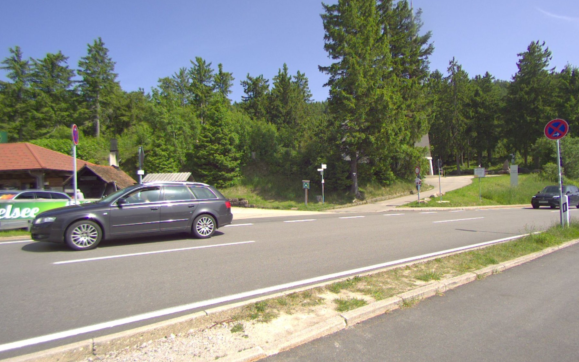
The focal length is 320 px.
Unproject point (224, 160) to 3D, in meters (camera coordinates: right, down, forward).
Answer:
(-5.91, -1.80, 29.06)

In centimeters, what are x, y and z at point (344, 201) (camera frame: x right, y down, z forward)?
(442, 163, 2540)

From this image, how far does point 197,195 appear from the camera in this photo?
970 cm

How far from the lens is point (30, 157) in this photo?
25167 mm

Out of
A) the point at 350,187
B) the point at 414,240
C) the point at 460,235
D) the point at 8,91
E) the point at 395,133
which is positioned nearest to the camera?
the point at 414,240

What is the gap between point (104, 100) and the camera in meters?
58.2

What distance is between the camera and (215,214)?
860 cm

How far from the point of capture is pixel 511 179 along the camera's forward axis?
34636 millimetres

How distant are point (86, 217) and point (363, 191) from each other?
23359 mm

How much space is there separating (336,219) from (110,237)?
792 centimetres

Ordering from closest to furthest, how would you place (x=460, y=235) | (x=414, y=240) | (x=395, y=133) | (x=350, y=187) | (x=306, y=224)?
(x=414, y=240) < (x=460, y=235) < (x=306, y=224) < (x=395, y=133) < (x=350, y=187)

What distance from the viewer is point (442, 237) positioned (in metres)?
8.34

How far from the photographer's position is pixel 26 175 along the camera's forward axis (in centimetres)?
2650

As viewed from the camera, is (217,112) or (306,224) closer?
(306,224)

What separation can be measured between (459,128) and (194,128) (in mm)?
58957

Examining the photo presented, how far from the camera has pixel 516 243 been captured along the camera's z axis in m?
6.99

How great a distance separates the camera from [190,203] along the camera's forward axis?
824 centimetres

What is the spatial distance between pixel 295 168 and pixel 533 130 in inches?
1855

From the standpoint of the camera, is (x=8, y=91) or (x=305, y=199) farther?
(x=8, y=91)

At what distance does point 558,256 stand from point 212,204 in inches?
314

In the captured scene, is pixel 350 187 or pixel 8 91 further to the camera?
pixel 8 91

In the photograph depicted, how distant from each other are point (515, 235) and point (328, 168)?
22.1 m

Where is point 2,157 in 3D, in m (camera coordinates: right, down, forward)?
(-22.46, -1.79, 25.55)
